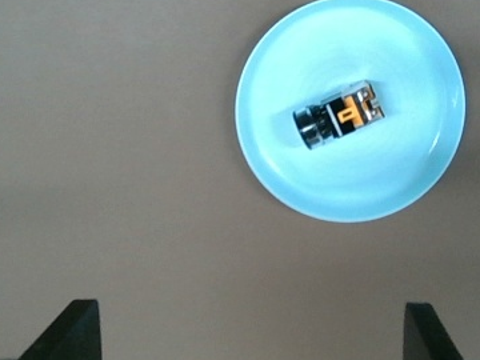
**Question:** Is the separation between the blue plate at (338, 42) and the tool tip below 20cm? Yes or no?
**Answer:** No.

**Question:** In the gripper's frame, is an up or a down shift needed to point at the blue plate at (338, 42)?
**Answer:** Up.

